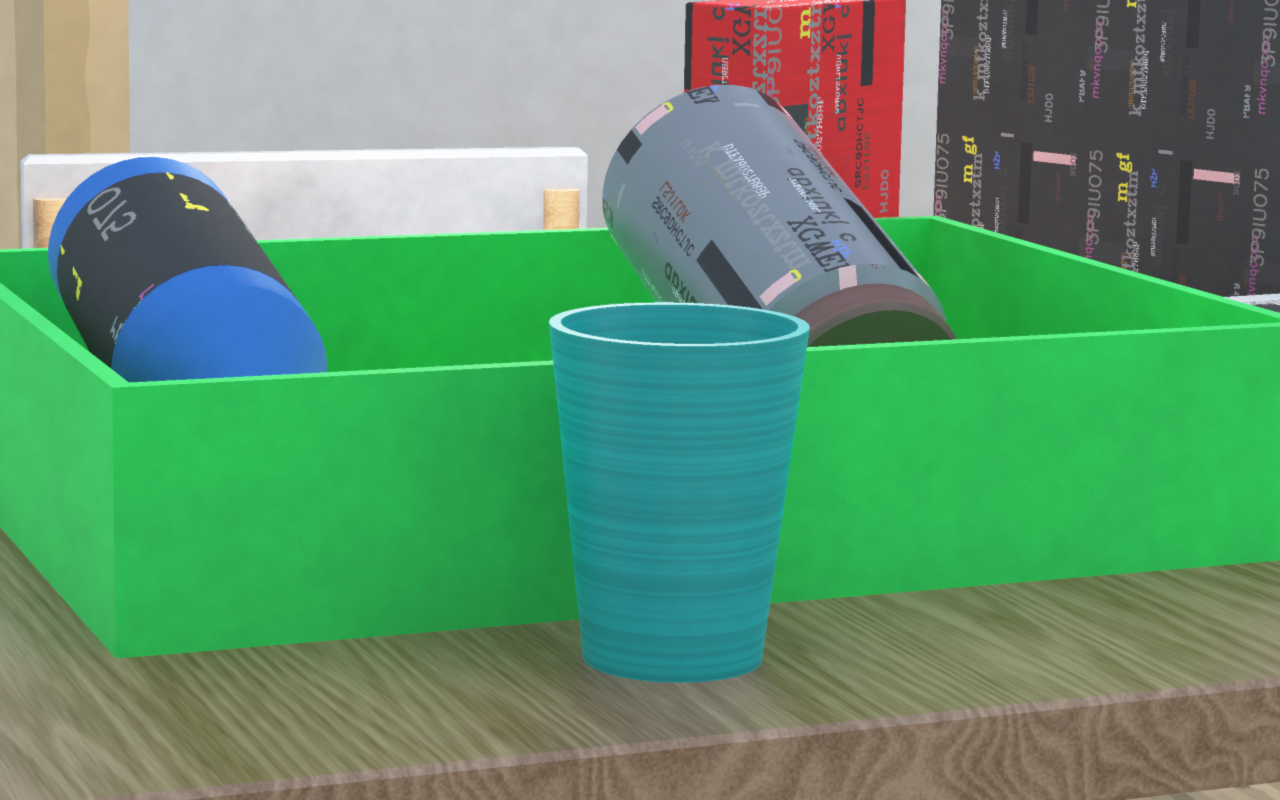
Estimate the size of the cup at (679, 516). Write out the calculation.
Physical size ≈ 11.0 cm
Endpoints: (679, 303), (679, 682)
Apparent size = 682 − 303 = 379 px
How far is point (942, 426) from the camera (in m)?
0.955
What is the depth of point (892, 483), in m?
0.952
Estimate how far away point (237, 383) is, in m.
0.871
